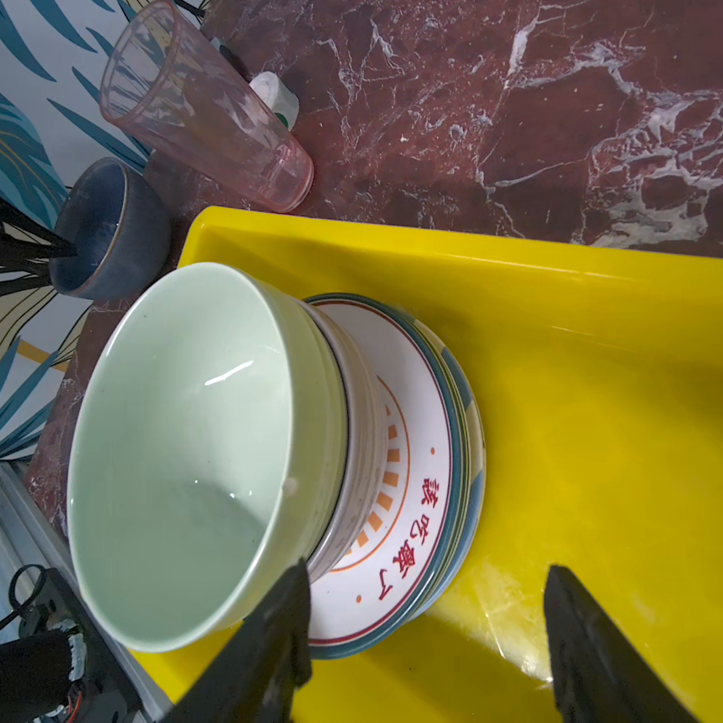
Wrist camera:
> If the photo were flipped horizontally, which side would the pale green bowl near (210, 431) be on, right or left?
right
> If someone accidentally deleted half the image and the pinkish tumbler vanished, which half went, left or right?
left
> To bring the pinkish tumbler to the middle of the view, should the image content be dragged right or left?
right
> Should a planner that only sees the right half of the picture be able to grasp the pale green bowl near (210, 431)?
no
